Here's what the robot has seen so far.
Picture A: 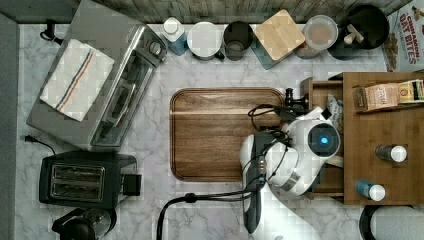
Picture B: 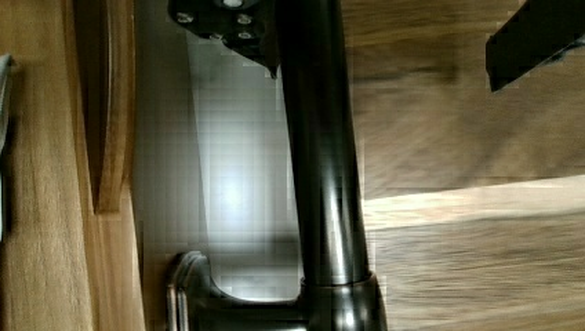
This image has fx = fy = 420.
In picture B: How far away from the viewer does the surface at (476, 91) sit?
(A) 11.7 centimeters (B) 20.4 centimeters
B
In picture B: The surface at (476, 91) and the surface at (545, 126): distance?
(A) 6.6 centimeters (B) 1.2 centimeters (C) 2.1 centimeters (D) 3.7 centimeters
D
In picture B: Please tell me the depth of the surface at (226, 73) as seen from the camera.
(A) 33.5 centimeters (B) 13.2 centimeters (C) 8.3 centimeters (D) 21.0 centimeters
D
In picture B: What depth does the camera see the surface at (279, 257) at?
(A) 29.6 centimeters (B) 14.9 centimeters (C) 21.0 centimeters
C
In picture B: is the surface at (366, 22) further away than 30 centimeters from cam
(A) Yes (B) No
B
